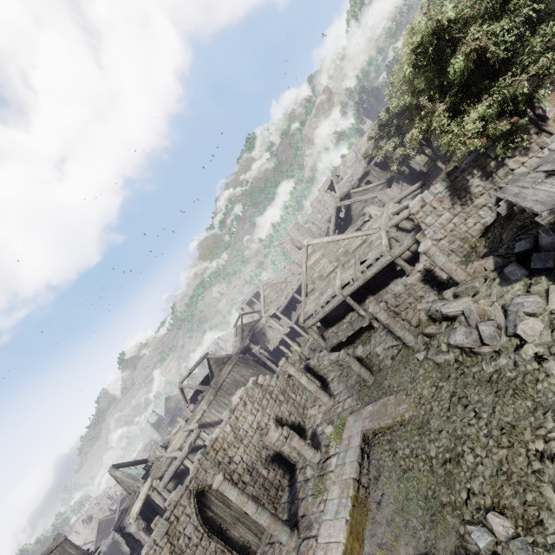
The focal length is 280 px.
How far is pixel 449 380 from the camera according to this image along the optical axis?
986 cm

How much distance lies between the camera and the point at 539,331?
759cm

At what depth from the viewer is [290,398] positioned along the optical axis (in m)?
18.5

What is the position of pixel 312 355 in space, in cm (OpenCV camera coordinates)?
(282, 631, 2231)

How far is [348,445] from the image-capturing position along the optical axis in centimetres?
1228

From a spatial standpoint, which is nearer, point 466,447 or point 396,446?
point 466,447

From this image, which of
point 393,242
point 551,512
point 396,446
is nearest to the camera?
point 551,512

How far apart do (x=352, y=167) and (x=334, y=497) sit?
1326 inches

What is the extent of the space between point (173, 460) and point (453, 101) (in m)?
29.6

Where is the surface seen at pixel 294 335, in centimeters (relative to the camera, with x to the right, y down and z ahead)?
(228, 779, 3747)

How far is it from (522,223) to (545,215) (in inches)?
224

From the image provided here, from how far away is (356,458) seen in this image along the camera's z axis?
11.2 meters

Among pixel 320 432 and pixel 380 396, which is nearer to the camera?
pixel 380 396

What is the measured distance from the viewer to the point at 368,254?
1783 centimetres

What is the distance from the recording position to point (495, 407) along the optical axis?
784 centimetres

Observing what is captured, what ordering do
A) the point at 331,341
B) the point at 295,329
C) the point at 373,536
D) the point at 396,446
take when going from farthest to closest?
the point at 295,329 > the point at 331,341 > the point at 396,446 > the point at 373,536

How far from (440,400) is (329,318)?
13.1m

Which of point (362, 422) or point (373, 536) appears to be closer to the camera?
point (373, 536)

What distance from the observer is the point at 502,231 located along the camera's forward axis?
10773 mm

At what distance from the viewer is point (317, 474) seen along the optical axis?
13.2 m

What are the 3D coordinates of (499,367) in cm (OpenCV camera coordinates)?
(667, 270, 835)

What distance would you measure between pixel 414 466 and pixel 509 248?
831 centimetres

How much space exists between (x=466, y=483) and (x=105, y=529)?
255 feet
